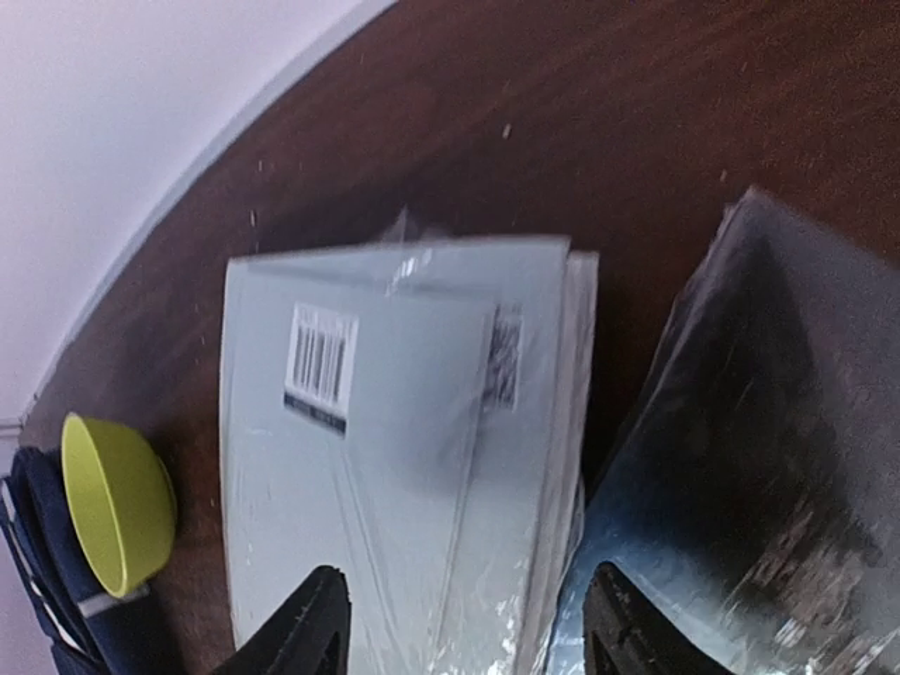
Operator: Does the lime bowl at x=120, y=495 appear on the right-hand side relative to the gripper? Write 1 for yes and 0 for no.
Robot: 0
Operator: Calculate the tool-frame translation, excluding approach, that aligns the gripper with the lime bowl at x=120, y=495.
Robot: Left: 180 mm and down: 71 mm
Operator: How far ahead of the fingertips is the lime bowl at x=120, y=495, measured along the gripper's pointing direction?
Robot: About 85 mm
